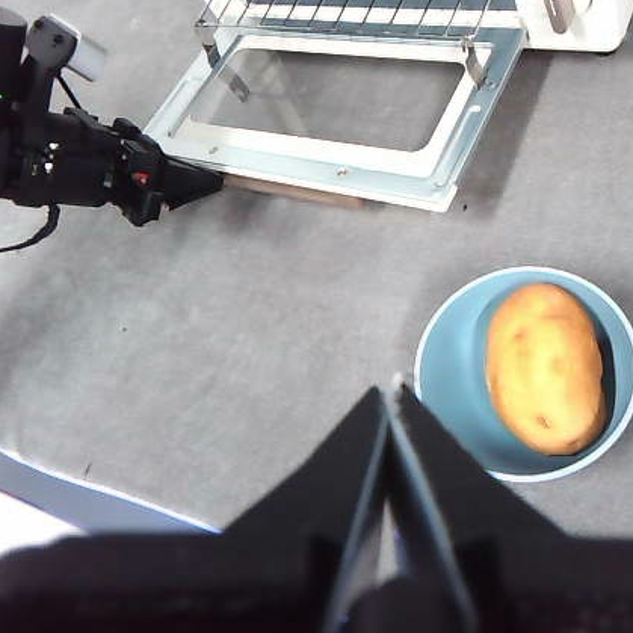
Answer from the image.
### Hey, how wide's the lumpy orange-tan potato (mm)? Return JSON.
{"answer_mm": 63}

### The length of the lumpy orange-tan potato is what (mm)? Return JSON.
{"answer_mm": 93}

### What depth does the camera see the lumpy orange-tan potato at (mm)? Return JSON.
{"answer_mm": 357}

